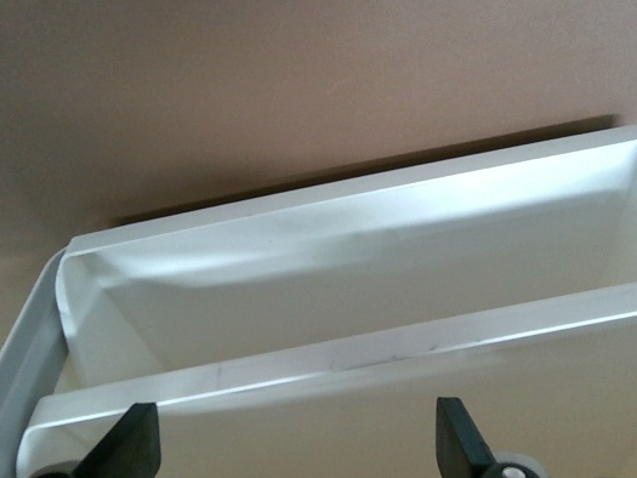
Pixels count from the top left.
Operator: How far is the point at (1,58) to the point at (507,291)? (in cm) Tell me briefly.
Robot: Straight line: 24.1 cm.
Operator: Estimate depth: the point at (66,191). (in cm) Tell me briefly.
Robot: Estimated at 20.3 cm.
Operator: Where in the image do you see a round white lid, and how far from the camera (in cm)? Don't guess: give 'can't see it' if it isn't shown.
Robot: can't see it
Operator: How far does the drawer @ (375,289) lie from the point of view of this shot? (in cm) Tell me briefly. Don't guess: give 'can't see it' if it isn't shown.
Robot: Roughly 23.4 cm.
